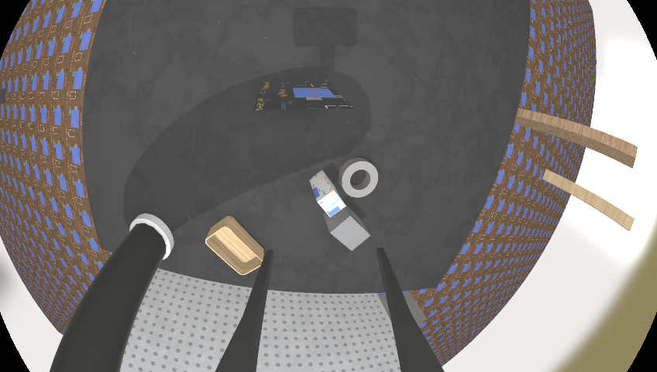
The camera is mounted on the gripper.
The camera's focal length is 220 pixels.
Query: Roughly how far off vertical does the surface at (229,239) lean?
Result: 90 degrees
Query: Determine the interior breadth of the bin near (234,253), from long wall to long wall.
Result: 1.9 in
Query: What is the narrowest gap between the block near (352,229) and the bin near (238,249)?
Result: 4.7 in
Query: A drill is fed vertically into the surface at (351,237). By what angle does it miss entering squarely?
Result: 0 degrees
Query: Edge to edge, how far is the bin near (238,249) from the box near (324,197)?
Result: 5.3 in
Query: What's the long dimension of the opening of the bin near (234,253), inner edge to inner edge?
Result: 3.5 in
